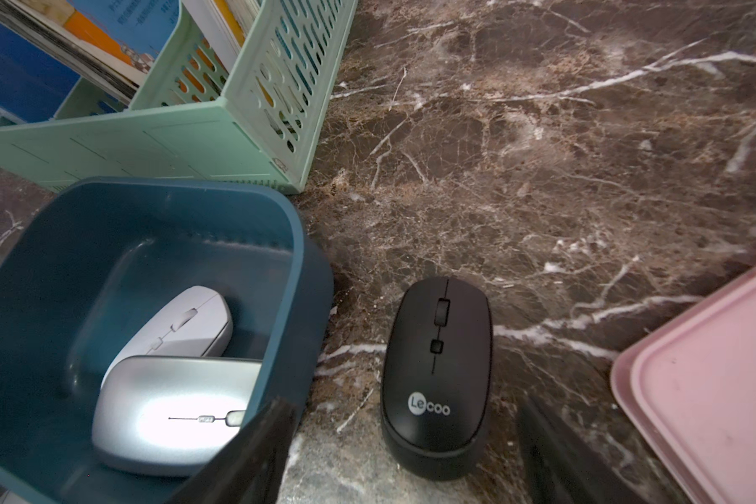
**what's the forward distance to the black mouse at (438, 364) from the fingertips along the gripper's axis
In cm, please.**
Close to 4.3 cm.

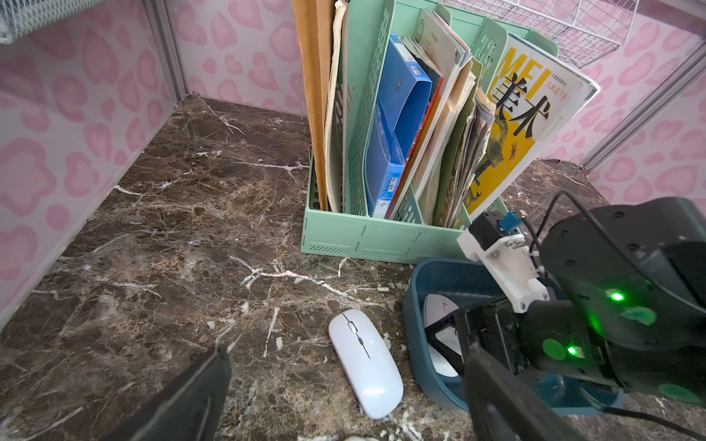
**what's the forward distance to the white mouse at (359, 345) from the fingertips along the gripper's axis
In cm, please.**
Close to 13.4 cm.

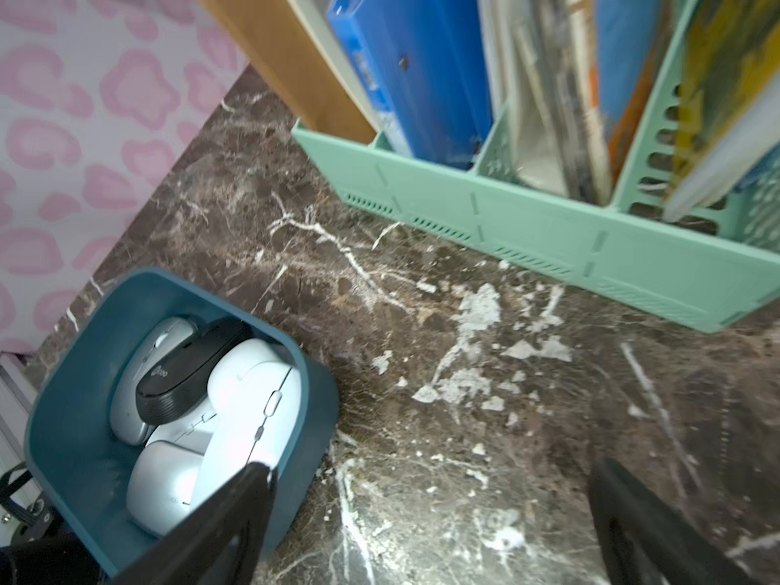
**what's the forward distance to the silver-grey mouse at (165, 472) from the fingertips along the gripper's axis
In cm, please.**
Close to 9.2 cm.

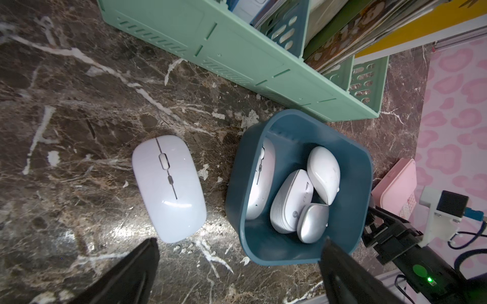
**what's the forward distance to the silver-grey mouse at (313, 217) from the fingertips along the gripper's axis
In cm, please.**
Close to 11.7 cm.

